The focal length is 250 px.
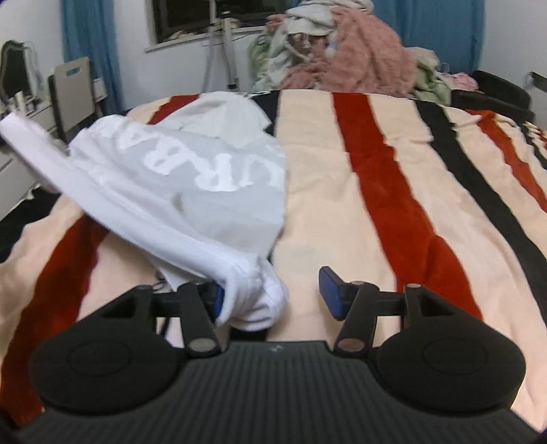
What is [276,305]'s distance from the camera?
13.5 centimetres

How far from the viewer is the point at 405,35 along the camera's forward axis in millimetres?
1179

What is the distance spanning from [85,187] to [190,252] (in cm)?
10.3

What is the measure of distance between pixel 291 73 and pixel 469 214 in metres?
1.03

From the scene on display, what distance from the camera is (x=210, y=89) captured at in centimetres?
141.1

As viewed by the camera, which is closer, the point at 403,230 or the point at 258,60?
the point at 403,230

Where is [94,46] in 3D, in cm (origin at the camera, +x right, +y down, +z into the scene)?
(-129.1, -115.8, 112.4)

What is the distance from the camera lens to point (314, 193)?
293 mm

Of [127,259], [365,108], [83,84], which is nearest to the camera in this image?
[127,259]

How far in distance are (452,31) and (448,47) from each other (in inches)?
5.33

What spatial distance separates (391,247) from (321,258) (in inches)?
3.09

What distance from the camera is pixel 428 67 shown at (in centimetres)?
96.3

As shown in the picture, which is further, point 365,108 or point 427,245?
point 365,108

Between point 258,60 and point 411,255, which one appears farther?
point 258,60

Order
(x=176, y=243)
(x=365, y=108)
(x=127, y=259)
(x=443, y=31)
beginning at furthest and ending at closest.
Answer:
1. (x=443, y=31)
2. (x=365, y=108)
3. (x=127, y=259)
4. (x=176, y=243)

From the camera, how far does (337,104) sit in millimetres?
511

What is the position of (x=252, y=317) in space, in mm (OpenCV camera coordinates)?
(-15, 60, 134)

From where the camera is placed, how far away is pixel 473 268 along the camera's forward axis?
21.5 centimetres

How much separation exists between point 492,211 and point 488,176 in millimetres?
110

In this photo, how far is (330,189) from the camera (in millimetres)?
303

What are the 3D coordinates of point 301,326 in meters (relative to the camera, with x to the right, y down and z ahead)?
(0.018, 0.089, 0.181)

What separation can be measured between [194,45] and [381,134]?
1.49m

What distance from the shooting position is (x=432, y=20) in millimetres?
1071
